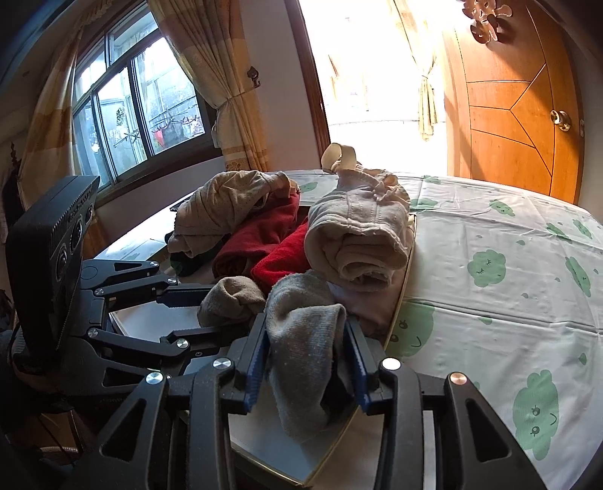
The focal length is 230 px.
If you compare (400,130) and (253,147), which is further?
(400,130)

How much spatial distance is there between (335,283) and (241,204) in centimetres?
14.4

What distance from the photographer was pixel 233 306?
0.459ft

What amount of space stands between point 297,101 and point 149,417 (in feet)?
3.911

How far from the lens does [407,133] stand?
1.911m

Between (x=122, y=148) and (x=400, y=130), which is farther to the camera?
(x=400, y=130)

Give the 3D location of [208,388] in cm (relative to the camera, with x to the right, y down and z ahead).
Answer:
(-3.1, 4.1, 6.3)

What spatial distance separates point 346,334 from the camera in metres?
0.097

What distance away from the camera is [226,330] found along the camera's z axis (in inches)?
5.77

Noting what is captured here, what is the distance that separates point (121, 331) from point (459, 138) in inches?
53.46

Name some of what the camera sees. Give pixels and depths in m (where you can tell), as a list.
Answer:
- window [124, 117]
- grey-blue garment [305, 339]: 0.094 m
- wooden door [519, 105]
- drawer [403, 297]

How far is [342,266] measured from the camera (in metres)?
0.127

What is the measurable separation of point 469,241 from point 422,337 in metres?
0.141

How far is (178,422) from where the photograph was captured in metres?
0.062

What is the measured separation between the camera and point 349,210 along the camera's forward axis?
0.130m

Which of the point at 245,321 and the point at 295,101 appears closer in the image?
the point at 245,321

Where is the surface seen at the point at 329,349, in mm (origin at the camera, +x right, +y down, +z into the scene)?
(10, 36, 90)

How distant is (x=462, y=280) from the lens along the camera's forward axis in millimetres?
164
